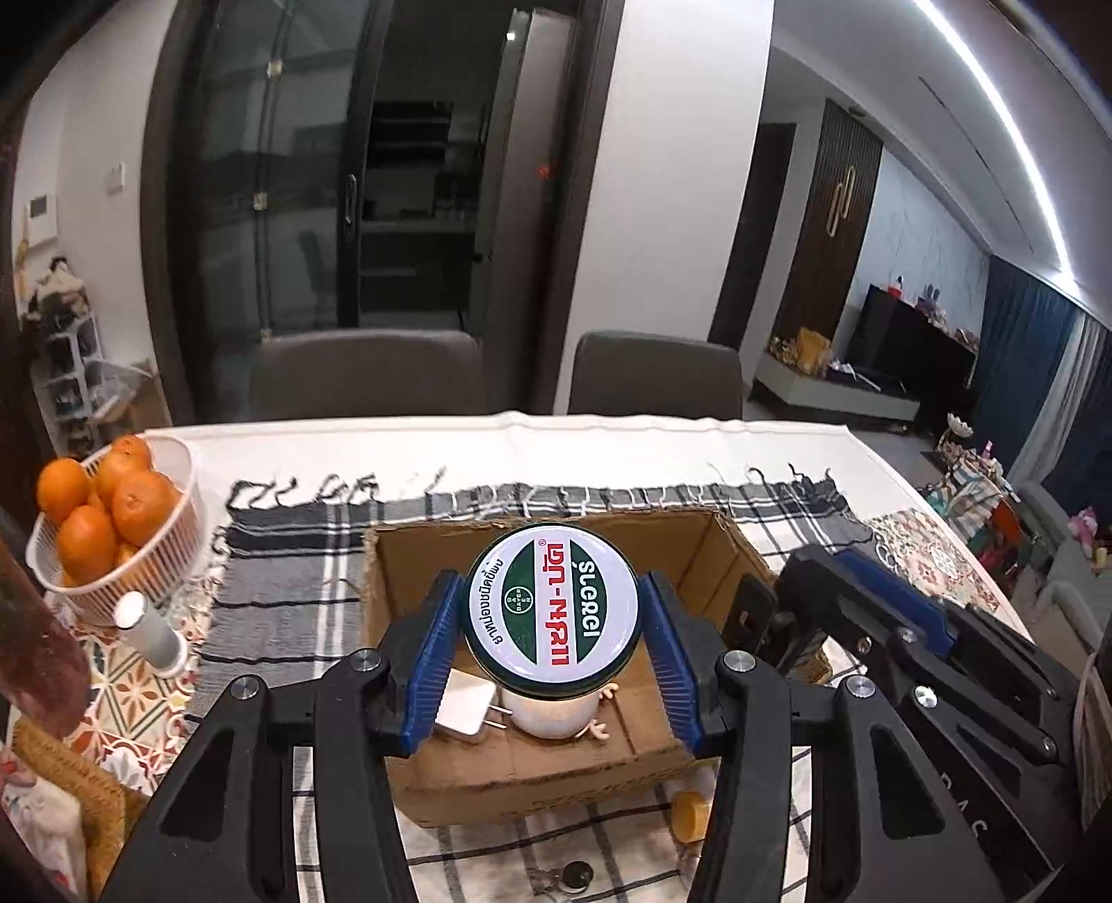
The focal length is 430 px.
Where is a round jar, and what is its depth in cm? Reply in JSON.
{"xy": [553, 612], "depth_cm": 10.4}
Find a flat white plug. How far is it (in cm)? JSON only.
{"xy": [464, 709], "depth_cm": 25.1}
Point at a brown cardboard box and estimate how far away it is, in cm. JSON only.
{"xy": [730, 556], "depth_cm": 27.0}
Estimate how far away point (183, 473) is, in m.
0.357
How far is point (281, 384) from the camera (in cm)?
53.8
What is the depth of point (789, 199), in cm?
209.4
